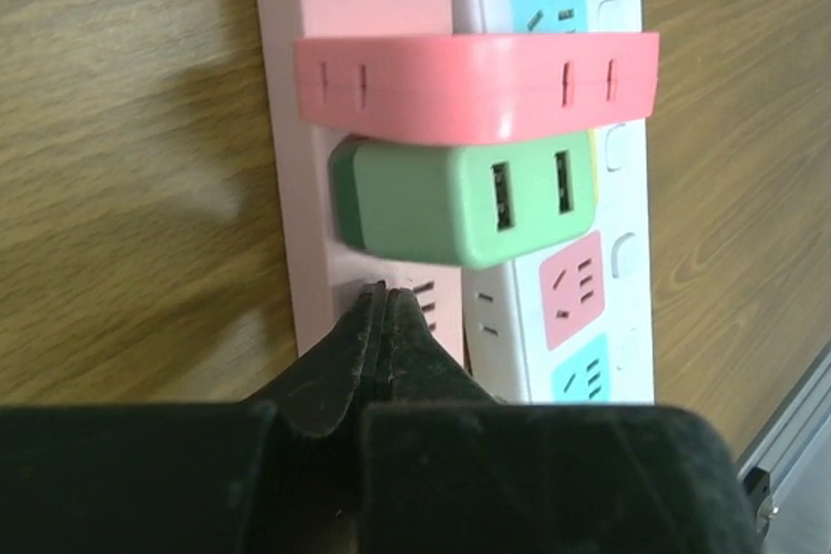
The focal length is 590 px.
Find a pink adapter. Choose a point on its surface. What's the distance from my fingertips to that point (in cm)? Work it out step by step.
Where the fingertips would meet: pixel (387, 297), depth ≈ 14.9 cm
Pink adapter: pixel (408, 89), depth ≈ 9.0 cm
Ahead = object depth - fingertip depth = 9.0 - 14.9 = -5.9 cm
Right of the fingertips ≈ 0.6 cm
Down from the fingertips ≈ -3.8 cm
Total distance = √(ahead² + right² + down²) = √((-5.9)² + 0.6² + (-3.8)²) = 7.0 cm
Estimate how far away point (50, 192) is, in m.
0.126
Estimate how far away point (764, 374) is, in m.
0.425
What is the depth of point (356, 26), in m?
0.134
